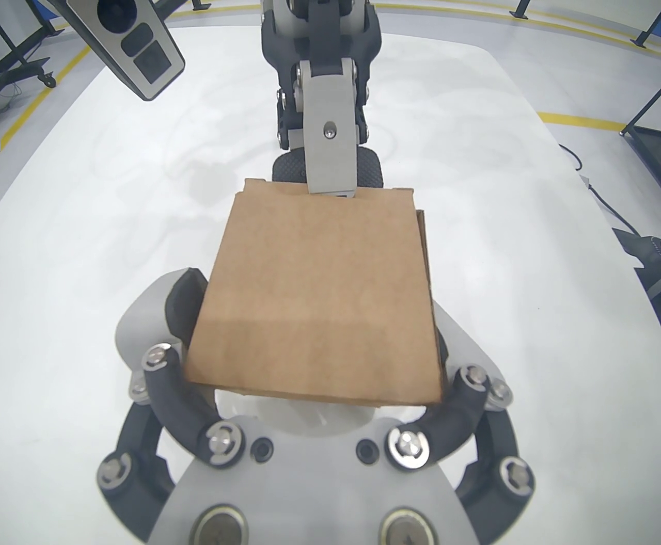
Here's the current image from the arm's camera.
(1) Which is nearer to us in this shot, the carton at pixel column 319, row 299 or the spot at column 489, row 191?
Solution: the carton at pixel column 319, row 299
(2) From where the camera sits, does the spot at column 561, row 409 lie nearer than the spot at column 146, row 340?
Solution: no
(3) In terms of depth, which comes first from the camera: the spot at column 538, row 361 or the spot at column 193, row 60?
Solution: the spot at column 538, row 361
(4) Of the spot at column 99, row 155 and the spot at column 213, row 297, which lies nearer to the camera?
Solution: the spot at column 213, row 297
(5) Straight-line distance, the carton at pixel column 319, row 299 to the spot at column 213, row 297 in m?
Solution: 0.038 m
